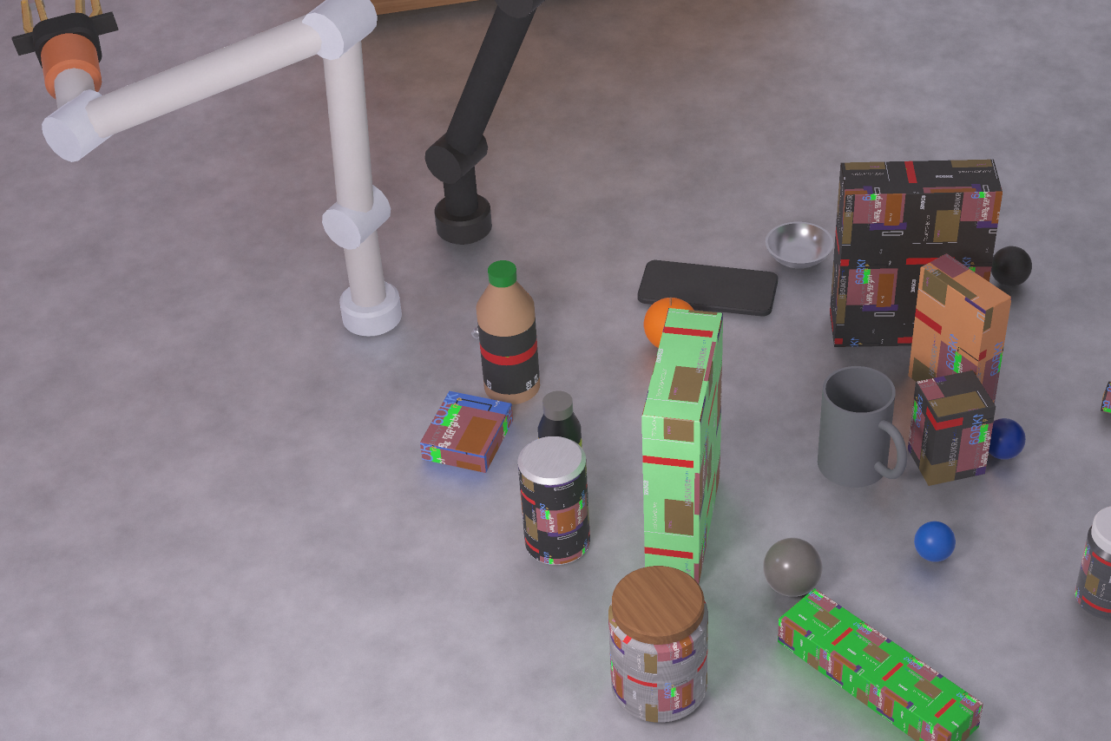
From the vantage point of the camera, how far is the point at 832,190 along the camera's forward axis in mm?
2193

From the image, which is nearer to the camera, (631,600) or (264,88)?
(631,600)

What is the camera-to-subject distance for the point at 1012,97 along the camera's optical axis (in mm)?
2327

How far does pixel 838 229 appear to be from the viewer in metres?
1.903

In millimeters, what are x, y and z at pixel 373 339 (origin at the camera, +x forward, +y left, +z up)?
(2021, 209, 35)

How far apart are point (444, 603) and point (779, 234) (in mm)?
666

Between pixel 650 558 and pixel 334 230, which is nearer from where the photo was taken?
pixel 650 558

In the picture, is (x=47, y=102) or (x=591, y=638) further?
(x=47, y=102)

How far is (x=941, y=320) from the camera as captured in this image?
1838 millimetres

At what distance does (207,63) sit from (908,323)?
2.639 feet

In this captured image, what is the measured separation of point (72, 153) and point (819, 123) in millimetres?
988

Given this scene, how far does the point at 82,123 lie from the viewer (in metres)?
1.780

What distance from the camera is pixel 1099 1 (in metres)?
2.497

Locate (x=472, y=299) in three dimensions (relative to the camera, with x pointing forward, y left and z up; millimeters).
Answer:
(2067, 98, 83)

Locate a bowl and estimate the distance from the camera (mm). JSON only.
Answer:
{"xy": [798, 244], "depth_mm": 2108}

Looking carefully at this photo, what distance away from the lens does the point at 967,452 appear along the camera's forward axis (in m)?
1.785

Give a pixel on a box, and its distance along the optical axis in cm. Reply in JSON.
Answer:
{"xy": [682, 440], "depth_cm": 159.1}

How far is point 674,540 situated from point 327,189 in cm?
79.9

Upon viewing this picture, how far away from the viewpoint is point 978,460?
1797 mm
